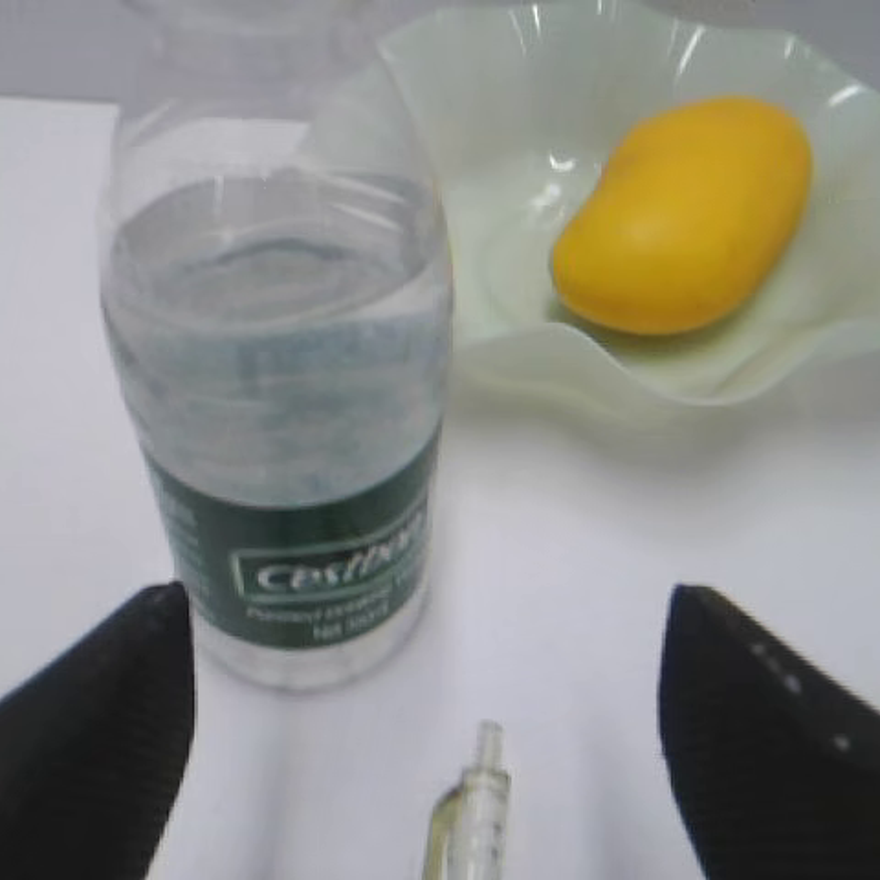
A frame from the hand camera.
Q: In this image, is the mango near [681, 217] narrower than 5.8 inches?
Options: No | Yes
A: Yes
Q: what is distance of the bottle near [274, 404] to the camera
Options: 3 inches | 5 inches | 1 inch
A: 5 inches
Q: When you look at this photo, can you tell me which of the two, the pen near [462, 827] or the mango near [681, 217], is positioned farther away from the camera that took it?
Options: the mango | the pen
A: the mango
